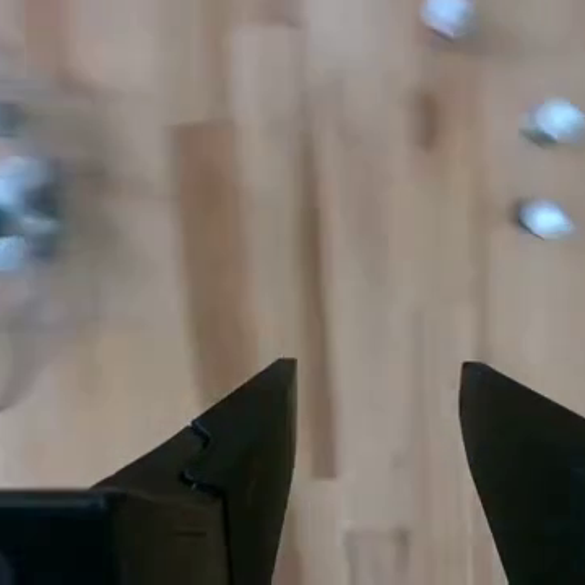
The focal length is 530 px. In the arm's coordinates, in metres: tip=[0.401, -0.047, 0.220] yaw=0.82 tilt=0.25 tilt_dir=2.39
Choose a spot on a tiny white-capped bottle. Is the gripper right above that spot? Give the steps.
Tiny white-capped bottle: pixel (554, 124)
Going straight down, the gripper lands at: (358, 292)
Gap right in the picture ≈ 0.099 m
Gap up in the picture ≈ 0.091 m
Picture right, in the arm's axes = (cos(yaw), sin(yaw)) = (cos(0.82), sin(0.82)) = (0.682, 0.731)
Picture up, in the arm's axes = (-sin(yaw), cos(yaw)) = (-0.731, 0.682)
Move = gap right × picture right + gap up × picture up = 0.099 × (0.682, 0.731) + 0.091 × (-0.731, 0.682) = (0.001, 0.134) m
Goal = tip + move = (0.401, -0.047) + (0.001, 0.134) = (0.402, 0.087) m
Distance to move = √(0.001² + 0.134²) = 0.134 m
Lined up (within 0.02 m)? 0.134 ≥ 0.02, so no
